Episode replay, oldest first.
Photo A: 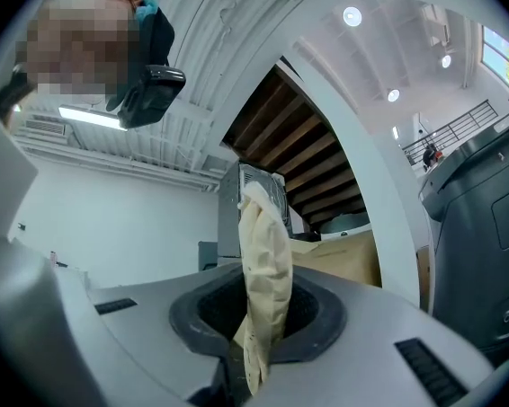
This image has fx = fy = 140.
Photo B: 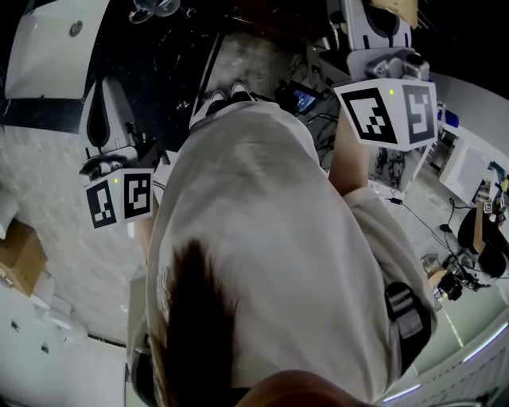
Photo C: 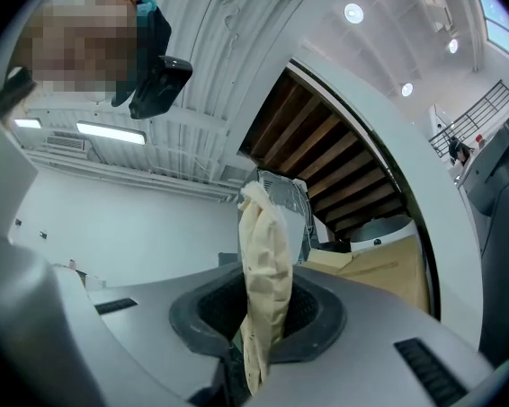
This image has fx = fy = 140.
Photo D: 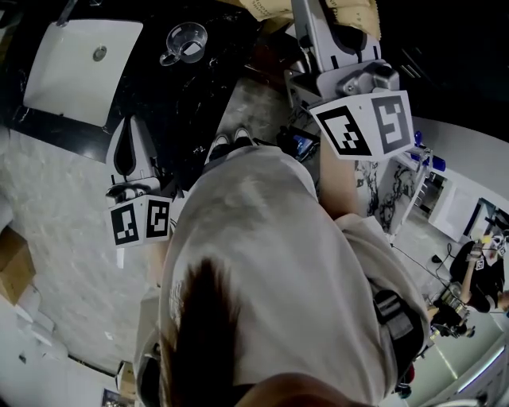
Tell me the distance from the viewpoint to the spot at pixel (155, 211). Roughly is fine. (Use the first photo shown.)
2.2 metres from the camera.
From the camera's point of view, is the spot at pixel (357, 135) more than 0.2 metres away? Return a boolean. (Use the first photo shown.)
true
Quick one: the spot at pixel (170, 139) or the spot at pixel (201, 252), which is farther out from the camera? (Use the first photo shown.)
Farther: the spot at pixel (201, 252)
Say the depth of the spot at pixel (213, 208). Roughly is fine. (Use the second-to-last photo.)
Roughly 2.8 metres.
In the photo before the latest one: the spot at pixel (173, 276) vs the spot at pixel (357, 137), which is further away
The spot at pixel (173, 276) is the farther one.
